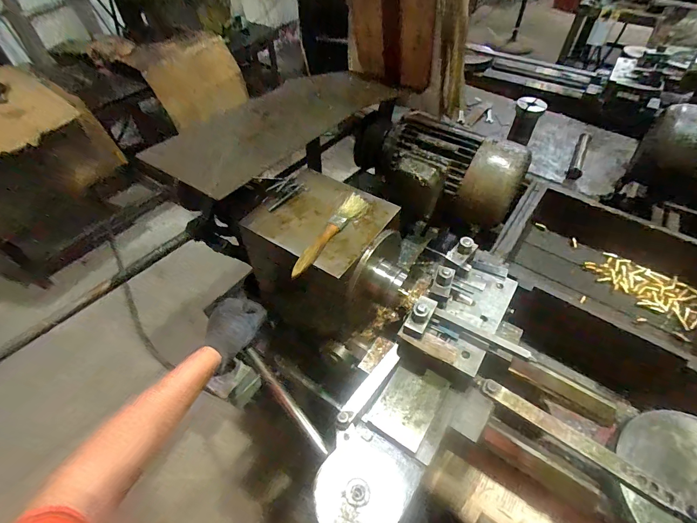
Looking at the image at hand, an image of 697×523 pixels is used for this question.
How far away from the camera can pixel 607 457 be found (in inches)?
16.70

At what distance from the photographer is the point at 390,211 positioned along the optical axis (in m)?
0.50

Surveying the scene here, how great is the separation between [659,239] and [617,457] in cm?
56.0

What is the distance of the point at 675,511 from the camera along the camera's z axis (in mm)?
391

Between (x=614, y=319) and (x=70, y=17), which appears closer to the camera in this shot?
(x=614, y=319)

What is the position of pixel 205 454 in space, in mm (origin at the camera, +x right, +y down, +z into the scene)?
(-488, 660, 1212)

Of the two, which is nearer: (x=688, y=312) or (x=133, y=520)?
(x=688, y=312)

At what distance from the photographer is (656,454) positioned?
0.44m

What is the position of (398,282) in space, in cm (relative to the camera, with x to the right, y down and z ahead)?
(6.8, 2.9, 48.1)

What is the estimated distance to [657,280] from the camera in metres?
0.73

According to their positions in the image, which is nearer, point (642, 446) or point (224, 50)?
point (642, 446)

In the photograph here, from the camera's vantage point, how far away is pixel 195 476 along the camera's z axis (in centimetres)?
117.0

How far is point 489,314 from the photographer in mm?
502

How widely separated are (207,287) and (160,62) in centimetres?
99.6

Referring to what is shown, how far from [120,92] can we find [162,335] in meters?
1.26

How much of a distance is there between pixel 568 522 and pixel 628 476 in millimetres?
128

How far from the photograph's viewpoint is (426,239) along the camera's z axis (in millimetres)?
755

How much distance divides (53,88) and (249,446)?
1.62 meters

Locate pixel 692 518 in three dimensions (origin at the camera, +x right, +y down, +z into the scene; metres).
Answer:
(0.375, 0.280, 0.384)

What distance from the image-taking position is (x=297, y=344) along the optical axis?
2.477 ft

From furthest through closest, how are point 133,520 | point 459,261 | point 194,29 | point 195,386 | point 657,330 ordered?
point 194,29, point 133,520, point 657,330, point 459,261, point 195,386

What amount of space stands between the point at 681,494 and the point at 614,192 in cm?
62.0

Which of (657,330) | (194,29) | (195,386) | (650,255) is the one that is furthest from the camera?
(194,29)
